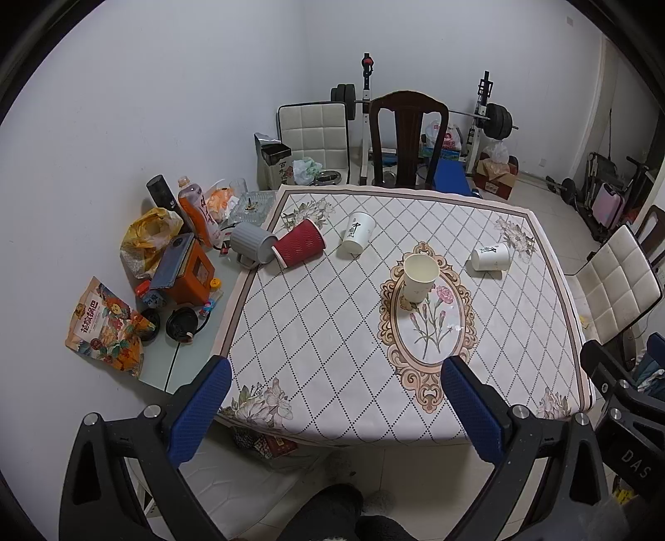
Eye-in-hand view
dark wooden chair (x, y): x=409, y=137
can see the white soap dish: nope
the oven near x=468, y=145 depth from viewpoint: can't see any oven
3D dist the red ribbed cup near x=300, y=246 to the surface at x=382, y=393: 35.9 cm
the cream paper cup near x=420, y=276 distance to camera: 47.6 cm
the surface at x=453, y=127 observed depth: 180.1 cm
